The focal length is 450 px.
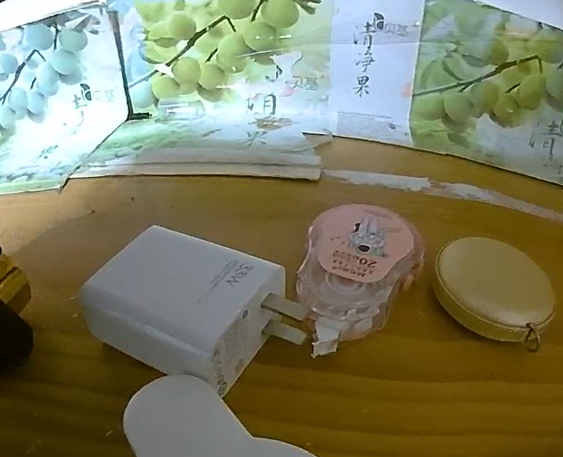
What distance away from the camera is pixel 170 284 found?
0.139m

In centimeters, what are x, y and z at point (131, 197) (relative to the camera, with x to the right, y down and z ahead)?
(-8.0, -2.0, 23.7)

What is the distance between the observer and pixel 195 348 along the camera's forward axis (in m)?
0.120

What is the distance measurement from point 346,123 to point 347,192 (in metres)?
0.093

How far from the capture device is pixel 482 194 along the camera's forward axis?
247mm

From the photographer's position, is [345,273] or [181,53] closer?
[345,273]

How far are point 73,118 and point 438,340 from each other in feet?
1.053

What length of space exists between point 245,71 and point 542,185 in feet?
0.709

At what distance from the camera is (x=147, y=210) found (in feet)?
0.738

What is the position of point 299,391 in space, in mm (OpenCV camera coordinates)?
(6, 52, 136)

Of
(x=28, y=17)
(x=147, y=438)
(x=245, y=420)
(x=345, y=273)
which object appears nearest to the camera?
(x=147, y=438)

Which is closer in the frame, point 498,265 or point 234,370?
point 234,370

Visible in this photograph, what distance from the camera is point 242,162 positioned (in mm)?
261

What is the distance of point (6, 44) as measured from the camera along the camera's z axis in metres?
0.299

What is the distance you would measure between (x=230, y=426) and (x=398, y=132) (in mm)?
252

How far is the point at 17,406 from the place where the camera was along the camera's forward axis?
12.9cm

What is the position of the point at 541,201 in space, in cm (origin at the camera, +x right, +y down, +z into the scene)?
(16.0, -2.7, 24.9)

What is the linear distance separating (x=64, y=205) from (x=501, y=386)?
23.3 centimetres

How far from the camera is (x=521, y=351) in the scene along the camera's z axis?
0.498 feet

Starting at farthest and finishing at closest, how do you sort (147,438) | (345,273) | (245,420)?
1. (345,273)
2. (245,420)
3. (147,438)

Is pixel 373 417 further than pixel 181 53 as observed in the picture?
No

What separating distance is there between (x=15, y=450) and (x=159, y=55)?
27.9 centimetres

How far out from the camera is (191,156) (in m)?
0.270
